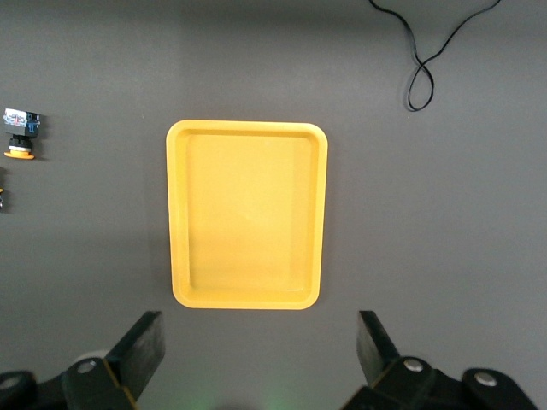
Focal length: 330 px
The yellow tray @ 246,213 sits 60 centimeters from the camera.
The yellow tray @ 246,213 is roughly 27 centimeters across.
